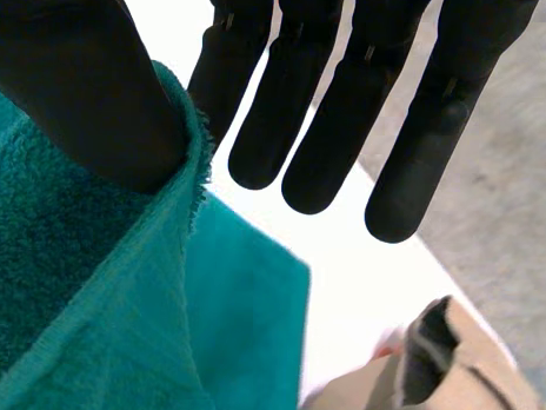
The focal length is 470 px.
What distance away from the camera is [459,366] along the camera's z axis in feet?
0.717

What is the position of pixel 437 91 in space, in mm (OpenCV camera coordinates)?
(43, -29, 124)

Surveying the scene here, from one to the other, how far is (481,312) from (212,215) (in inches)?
17.15

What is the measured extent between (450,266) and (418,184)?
54.4 centimetres

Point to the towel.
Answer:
(30, 336)

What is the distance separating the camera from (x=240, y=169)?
0.137 m

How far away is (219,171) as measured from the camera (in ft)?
1.328

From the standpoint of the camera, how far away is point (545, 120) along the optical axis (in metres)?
0.531

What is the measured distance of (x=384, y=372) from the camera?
12.26 inches

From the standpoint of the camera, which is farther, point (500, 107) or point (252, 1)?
point (500, 107)

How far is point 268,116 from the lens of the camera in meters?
0.136

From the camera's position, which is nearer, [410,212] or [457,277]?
[410,212]

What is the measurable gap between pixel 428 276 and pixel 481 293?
0.090 m

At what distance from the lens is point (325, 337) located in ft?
1.200

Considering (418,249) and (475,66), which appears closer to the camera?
(475,66)

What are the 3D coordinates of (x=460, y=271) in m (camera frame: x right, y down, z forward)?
(0.246, 0.088, 0.617)

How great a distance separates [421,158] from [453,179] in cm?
50.7

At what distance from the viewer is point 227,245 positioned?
1.140ft
